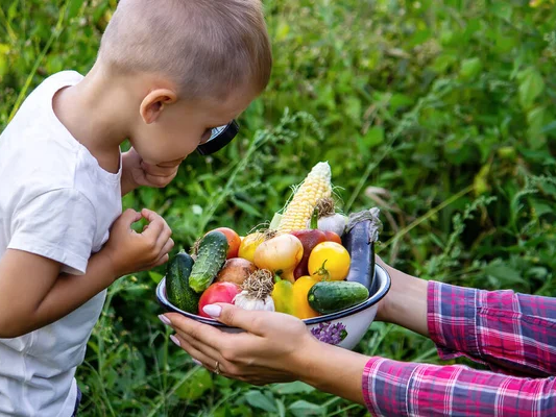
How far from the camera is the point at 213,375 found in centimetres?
291

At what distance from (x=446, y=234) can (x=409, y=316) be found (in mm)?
1584

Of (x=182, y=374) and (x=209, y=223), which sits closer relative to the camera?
(x=182, y=374)

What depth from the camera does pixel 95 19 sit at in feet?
10.6

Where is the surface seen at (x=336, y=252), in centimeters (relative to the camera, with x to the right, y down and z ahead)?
(13, 10, 186)

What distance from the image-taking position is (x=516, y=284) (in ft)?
11.0

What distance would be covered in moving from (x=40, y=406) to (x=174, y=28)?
0.89 m

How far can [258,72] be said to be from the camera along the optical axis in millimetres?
1744

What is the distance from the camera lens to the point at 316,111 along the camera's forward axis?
412 centimetres

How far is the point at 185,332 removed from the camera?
5.95 ft

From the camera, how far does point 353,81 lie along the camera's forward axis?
3999 millimetres

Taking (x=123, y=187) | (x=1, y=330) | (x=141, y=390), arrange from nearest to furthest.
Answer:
(x=1, y=330) → (x=123, y=187) → (x=141, y=390)

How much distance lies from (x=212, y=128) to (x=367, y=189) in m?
1.72

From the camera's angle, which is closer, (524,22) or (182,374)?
(182,374)

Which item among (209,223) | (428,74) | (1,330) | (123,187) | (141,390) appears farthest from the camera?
(428,74)

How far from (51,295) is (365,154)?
2134mm

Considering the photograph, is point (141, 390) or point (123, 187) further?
point (141, 390)

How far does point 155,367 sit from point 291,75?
1.88m

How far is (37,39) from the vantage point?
10.9 ft

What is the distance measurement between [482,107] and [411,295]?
1.87 meters

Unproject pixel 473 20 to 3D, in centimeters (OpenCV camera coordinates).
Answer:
(86, -83, 357)

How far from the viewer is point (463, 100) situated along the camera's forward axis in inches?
159

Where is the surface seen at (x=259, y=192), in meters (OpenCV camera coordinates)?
(-0.08, -0.07, 3.67)
